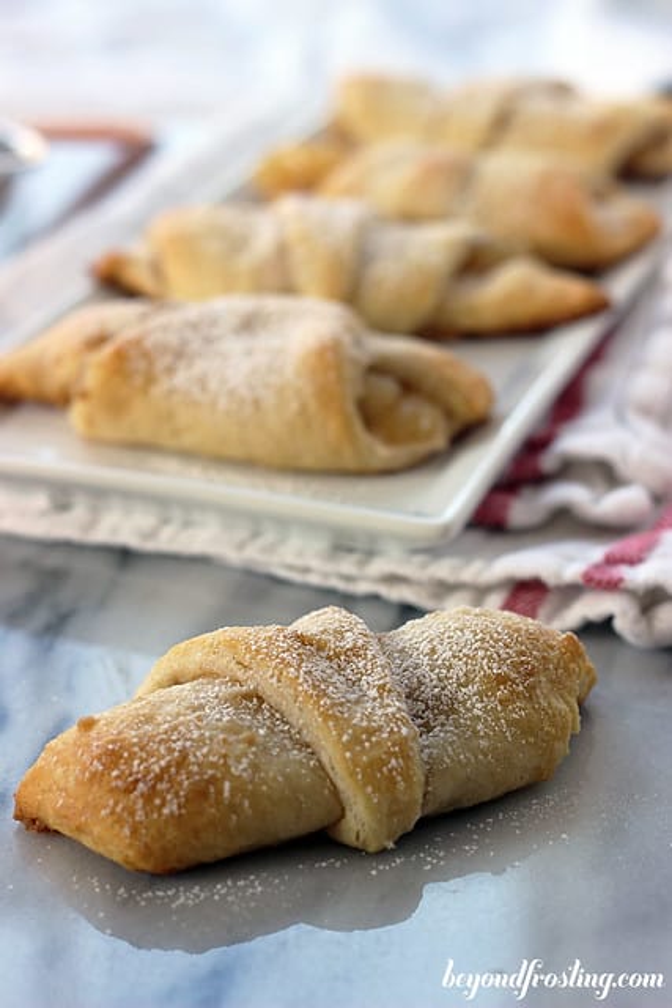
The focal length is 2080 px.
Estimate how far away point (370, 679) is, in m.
0.407
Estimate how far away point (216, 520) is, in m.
0.516
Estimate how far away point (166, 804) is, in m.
0.389
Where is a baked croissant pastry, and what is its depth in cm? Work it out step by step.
Pixel: (312, 736)
Edges: (19, 797), (590, 674)
Apparent size = √((590 - 19)² + (797 - 674)²) = 584 px
Actual size ≈ 11.3 cm
Depth = focal length × actual size / apparent size = 2080 × 11.3 / 584 = 40.2 cm
